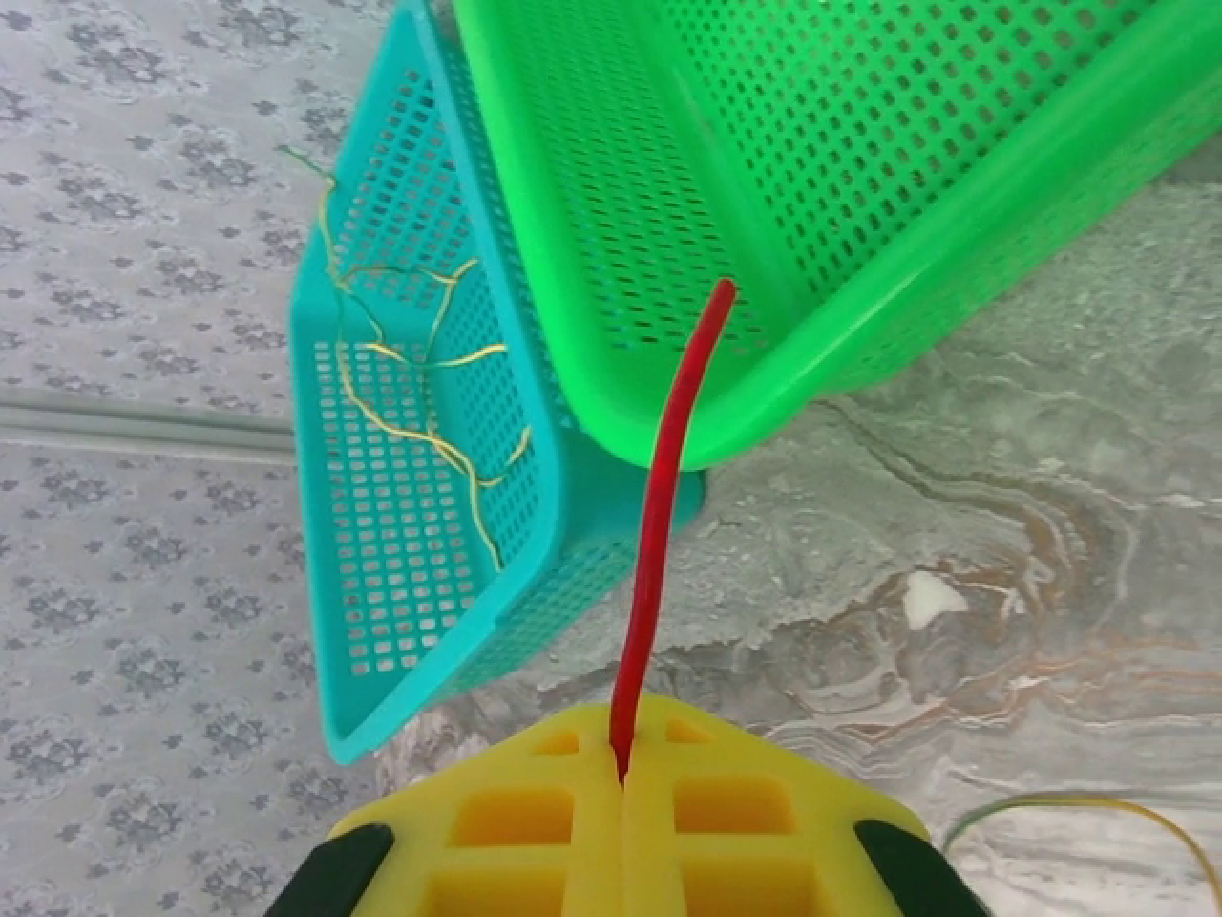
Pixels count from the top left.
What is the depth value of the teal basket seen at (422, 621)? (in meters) Approx. 0.445 meters.
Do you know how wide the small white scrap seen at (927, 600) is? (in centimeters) Approx. 1.7 centimeters.
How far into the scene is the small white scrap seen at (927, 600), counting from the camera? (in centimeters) Approx. 24.3 centimeters.
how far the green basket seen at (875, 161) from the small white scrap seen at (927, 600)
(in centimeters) Approx. 15.5 centimeters.
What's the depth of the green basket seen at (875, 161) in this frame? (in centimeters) Approx. 26.5 centimeters.
